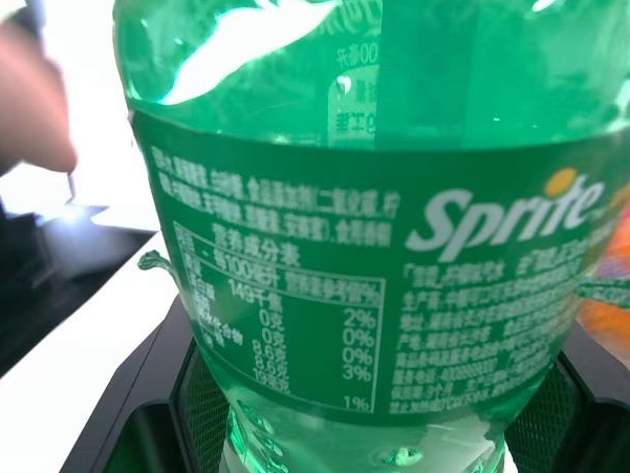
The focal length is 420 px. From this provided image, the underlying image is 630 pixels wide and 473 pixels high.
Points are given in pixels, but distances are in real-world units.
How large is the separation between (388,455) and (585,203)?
0.043 m

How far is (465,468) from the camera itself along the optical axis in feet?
0.224

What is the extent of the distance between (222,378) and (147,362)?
1.4 centimetres

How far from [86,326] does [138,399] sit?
27.0cm

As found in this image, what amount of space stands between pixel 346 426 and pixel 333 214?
0.101 ft

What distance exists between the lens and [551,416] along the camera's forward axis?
0.213 feet

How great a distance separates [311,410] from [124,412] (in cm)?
2.7

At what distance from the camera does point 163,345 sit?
7.0 centimetres

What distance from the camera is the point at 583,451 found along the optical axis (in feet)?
0.202

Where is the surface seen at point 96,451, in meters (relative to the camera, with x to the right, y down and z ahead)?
(-0.030, 0.029, 0.055)

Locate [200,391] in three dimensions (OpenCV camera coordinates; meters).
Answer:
(-0.018, 0.025, 0.066)

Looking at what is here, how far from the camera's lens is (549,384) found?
6.6 cm

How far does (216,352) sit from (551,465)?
0.056 m

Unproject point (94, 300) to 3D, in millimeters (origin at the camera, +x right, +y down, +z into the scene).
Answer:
(-170, 49, 317)

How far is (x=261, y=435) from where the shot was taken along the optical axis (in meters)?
0.065

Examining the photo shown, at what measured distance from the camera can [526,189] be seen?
0.150 ft

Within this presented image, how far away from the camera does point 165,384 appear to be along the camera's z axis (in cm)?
6.1

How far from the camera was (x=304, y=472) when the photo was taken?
66mm
